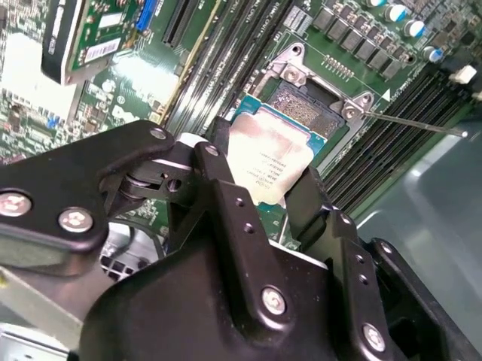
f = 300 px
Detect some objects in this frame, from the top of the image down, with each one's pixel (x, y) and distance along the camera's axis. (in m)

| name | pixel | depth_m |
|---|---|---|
| blue and silver capacitor | [394, 13] | 0.159 |
| black memory slot | [171, 26] | 0.168 |
| blue and silver capacitor | [413, 28] | 0.163 |
| blue and silver capacitor | [433, 55] | 0.170 |
| green computer motherboard | [192, 62] | 0.186 |
| blue connector | [53, 121] | 0.213 |
| black memory slot | [382, 154] | 0.211 |

